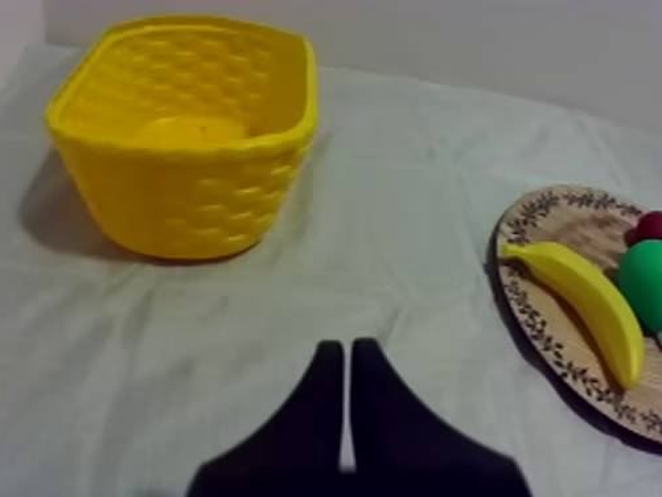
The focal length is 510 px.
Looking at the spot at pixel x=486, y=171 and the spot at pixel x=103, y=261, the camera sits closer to the spot at pixel x=103, y=261.
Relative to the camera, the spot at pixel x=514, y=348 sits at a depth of 368 mm.
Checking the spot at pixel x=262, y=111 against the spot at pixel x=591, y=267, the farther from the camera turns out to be the spot at pixel x=262, y=111.
